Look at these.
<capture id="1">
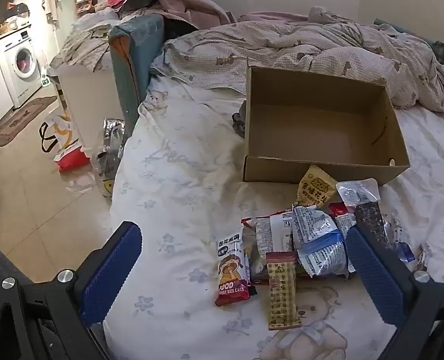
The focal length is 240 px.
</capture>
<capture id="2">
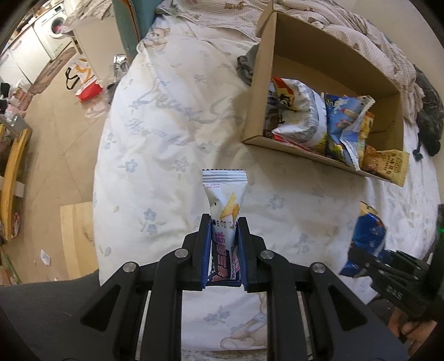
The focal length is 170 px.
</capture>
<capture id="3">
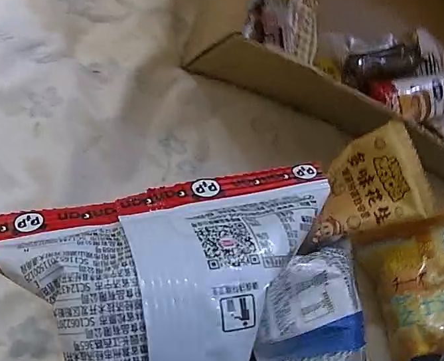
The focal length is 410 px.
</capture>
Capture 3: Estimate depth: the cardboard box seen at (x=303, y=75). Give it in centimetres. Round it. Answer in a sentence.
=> The depth of the cardboard box seen at (x=303, y=75) is 20 centimetres.
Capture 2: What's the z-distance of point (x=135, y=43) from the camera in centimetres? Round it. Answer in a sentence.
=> The image puts point (x=135, y=43) at a depth of 32 centimetres.
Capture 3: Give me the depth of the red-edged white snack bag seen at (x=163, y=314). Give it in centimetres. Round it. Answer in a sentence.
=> The depth of the red-edged white snack bag seen at (x=163, y=314) is 8 centimetres.
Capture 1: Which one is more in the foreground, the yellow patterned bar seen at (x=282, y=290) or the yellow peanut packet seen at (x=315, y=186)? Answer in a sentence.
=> Between the yellow peanut packet seen at (x=315, y=186) and the yellow patterned bar seen at (x=282, y=290), the nearer to the camera turns out to be the yellow patterned bar.
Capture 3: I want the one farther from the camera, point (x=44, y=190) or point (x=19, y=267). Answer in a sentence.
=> Comparing point (x=44, y=190) with point (x=19, y=267), the object at greater depth is point (x=44, y=190).
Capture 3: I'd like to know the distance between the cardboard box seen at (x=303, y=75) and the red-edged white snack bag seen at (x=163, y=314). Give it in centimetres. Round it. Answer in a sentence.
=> The actual distance between the cardboard box seen at (x=303, y=75) and the red-edged white snack bag seen at (x=163, y=314) is close to 15 centimetres.
